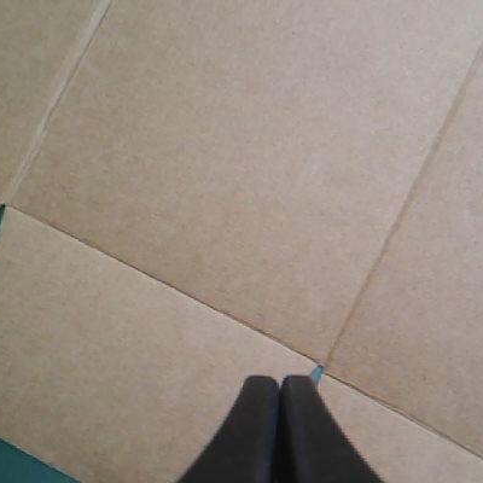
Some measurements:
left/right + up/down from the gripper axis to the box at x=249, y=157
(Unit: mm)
11mm left, then 27mm up
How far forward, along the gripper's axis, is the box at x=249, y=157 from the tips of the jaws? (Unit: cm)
Around 14.0cm
